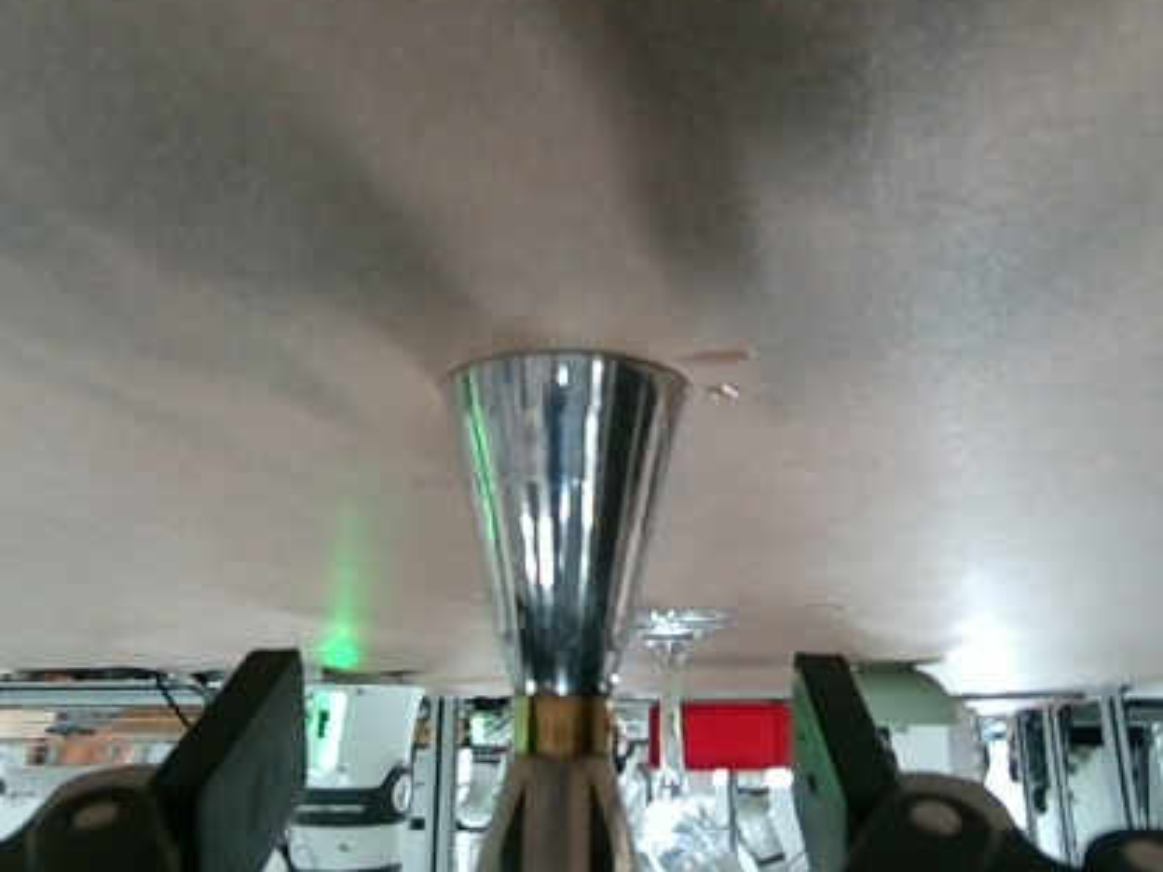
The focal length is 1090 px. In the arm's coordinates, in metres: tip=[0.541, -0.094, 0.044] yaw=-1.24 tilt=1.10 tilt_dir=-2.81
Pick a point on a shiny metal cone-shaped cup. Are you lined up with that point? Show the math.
Shiny metal cone-shaped cup: pixel (563, 429)
Where the gripper would land if it went straight down: (544, 737)
Error right in the image ≈ 0.004 m
Error up in the image ≈ 0.017 m
Image right, in the arm's axes = (cos(yaw), sin(yaw)) = (cos(-1.24), sin(-1.24)) = (0.325, -0.946)
Image up, in the arm's axes = (-sin(yaw), cos(yaw)) = (0.946, 0.325)
Move = error right × image right + error up × image up = 0.004 × (0.325, -0.946) + 0.017 × (0.946, 0.325) = (0.017, 0.002) m
New position = tip + move = (0.541, -0.094) + (0.017, 0.002) = (0.558, -0.092) m
Length of the move = √(0.017² + 0.002²) = 0.017 m
Lined up (within 0.02 m)? 0.017 < 0.02, so yes
